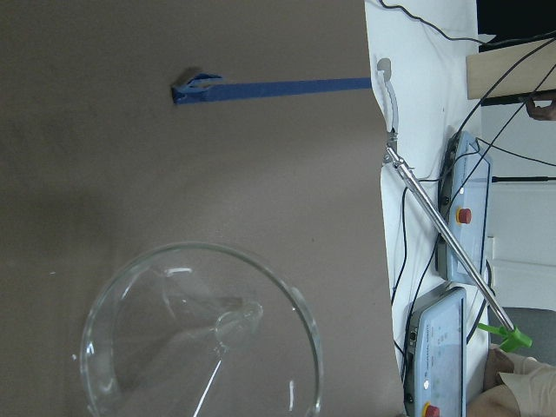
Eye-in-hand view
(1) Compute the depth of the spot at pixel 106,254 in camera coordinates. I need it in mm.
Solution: 205
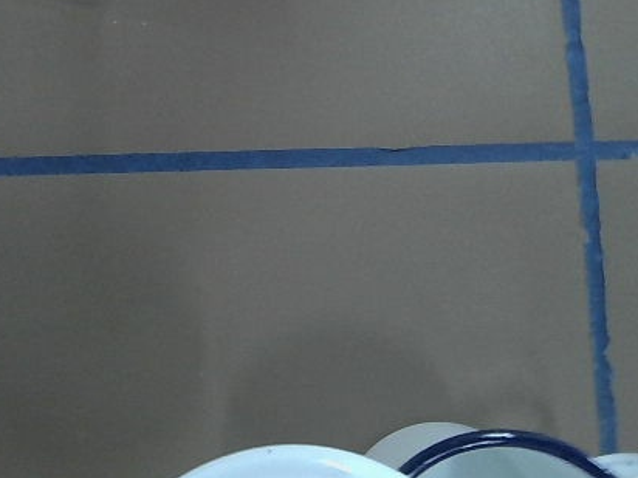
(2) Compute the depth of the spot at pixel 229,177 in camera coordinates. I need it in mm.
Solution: 366
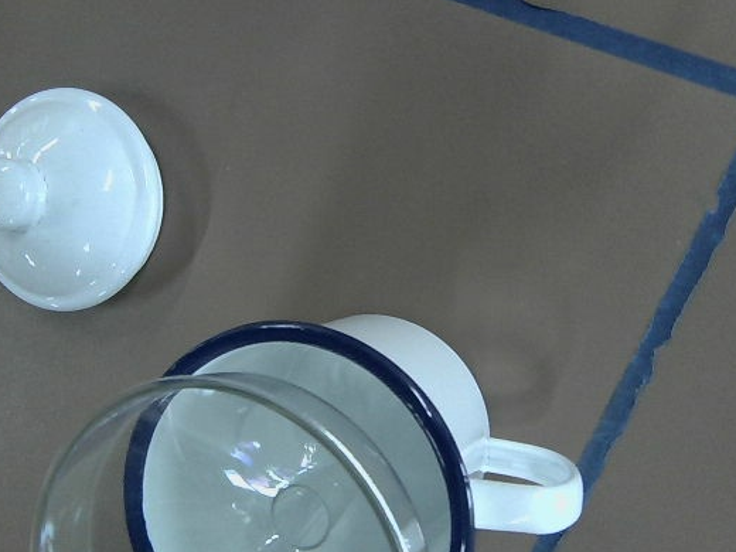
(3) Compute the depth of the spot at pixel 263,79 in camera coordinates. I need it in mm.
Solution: 297
